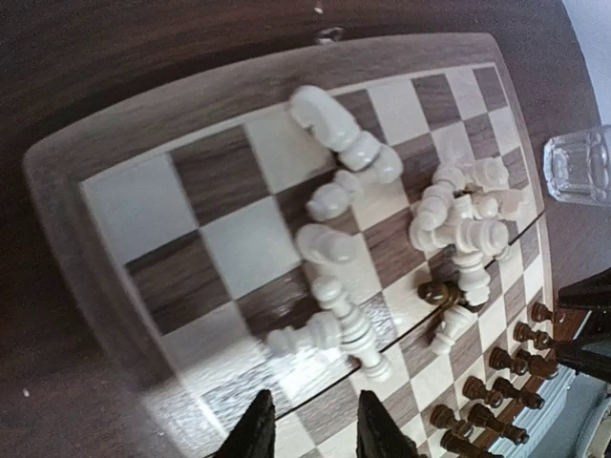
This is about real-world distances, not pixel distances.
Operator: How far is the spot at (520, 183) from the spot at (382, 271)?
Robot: Around 13.7 cm
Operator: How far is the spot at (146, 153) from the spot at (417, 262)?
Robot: Around 13.0 cm
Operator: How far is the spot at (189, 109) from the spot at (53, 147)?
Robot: Around 5.3 cm
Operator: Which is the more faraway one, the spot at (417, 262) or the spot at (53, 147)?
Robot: The spot at (417, 262)
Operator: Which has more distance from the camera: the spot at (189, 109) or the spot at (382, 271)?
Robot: The spot at (382, 271)
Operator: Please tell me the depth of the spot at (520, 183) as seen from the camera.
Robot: Around 19.5 cm
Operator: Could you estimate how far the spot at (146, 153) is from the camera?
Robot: Around 10.1 cm
